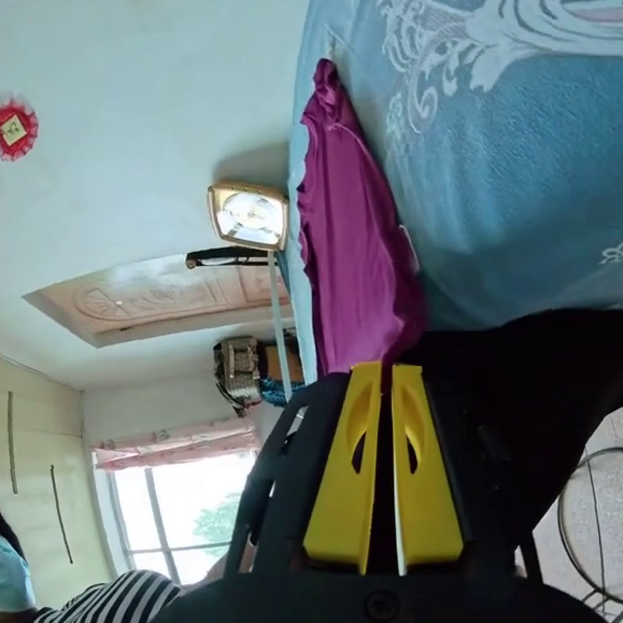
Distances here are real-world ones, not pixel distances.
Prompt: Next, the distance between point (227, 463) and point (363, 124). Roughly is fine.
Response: approx. 4.0 meters

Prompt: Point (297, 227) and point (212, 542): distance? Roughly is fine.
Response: approx. 4.1 meters

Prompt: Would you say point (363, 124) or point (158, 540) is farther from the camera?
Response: point (158, 540)

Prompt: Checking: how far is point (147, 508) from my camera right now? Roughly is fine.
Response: approx. 3.3 meters

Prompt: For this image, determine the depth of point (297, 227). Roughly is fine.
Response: approx. 1.2 meters

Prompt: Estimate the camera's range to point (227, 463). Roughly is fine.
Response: approx. 3.5 meters

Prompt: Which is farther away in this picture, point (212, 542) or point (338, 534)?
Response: point (212, 542)

